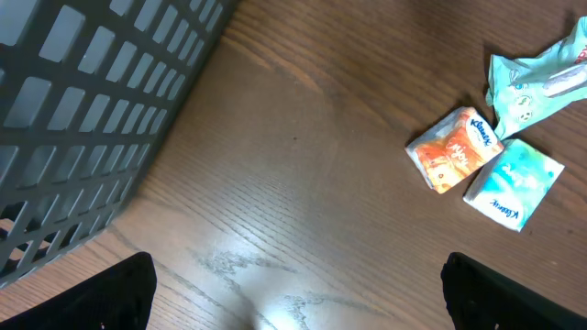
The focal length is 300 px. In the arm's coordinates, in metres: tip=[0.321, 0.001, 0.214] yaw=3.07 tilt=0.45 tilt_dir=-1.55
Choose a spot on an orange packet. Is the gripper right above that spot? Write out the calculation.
Orange packet: at (459, 145)
Going straight down, the gripper lands at: (304, 197)
Gap right in the picture ≈ 0.142 m
Gap up in the picture ≈ 0.054 m
Picture right, in the arm's axes = (cos(yaw), sin(yaw)) = (cos(3.07), sin(3.07)) = (-0.997, 0.072)
Picture up, in the arm's axes = (-sin(yaw), cos(yaw)) = (-0.072, -0.997)
Move = gap right × picture right + gap up × picture up = 0.142 × (-0.997, 0.072) + 0.054 × (-0.072, -0.997) = (-0.145, -0.044) m
New position = tip + move = (0.321, 0.001) + (-0.145, -0.044) = (0.176, -0.043) m
Distance to move = √((-0.145)² + (-0.044)²) = 0.152 m
Lined up (within 0.02 m)? 0.152 ≥ 0.02, so no
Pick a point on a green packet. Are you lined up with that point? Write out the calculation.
Green packet: at (537, 83)
Going straight down, the gripper lands at: (304, 197)
Gap right in the picture ≈ 0.206 m
Gap up in the picture ≈ 0.109 m
Picture right, in the arm's axes = (cos(yaw), sin(yaw)) = (cos(3.07), sin(3.07)) = (-0.997, 0.072)
Picture up, in the arm's axes = (-sin(yaw), cos(yaw)) = (-0.072, -0.997)
Move = gap right × picture right + gap up × picture up = 0.206 × (-0.997, 0.072) + 0.109 × (-0.072, -0.997) = (-0.213, -0.094) m
New position = tip + move = (0.321, 0.001) + (-0.213, -0.094) = (0.108, -0.093) m
Distance to move = √((-0.213)² + (-0.094)²) = 0.233 m
Lined up (within 0.02 m)? 0.233 ≥ 0.02, so no
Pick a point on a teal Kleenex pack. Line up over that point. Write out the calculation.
Teal Kleenex pack: at (515, 180)
Going straight down, the gripper lands at: (304, 197)
Gap right in the picture ≈ 0.195 m
Gap up in the picture ≈ 0.022 m
Picture right, in the arm's axes = (cos(yaw), sin(yaw)) = (cos(3.07), sin(3.07)) = (-0.997, 0.072)
Picture up, in the arm's axes = (-sin(yaw), cos(yaw)) = (-0.072, -0.997)
Move = gap right × picture right + gap up × picture up = 0.195 × (-0.997, 0.072) + 0.022 × (-0.072, -0.997) = (-0.196, -0.008) m
New position = tip + move = (0.321, 0.001) + (-0.196, -0.008) = (0.125, -0.007) m
Distance to move = √((-0.196)² + (-0.008)²) = 0.196 m
Lined up before the move (within 0.02 m)? 0.196 ≥ 0.02, so no
